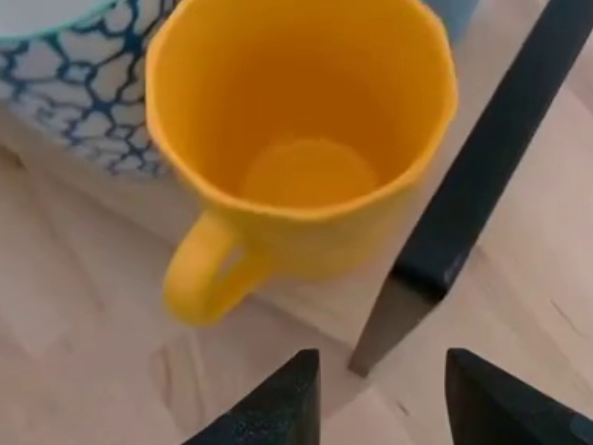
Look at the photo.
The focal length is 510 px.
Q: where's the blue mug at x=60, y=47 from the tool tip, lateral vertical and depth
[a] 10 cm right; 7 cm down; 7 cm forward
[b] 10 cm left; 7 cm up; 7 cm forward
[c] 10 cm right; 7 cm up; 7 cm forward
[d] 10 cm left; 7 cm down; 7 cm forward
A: b
